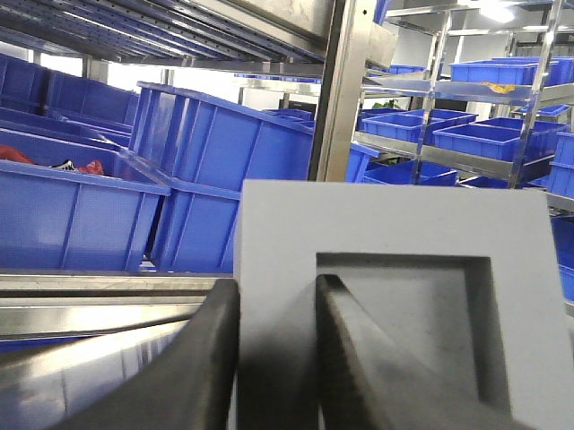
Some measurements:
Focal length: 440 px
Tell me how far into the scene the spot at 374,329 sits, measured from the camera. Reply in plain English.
Estimated at 9 cm.
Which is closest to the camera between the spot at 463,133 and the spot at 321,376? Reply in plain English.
The spot at 321,376 is the nearer one.
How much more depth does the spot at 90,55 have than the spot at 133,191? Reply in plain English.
Close to 158 cm.
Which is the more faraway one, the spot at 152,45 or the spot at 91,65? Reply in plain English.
The spot at 91,65 is further away.
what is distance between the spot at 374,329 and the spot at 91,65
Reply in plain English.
About 260 cm.
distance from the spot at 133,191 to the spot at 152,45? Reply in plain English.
About 90 cm apart.
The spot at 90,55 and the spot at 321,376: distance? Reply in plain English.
My estimate is 253 cm.
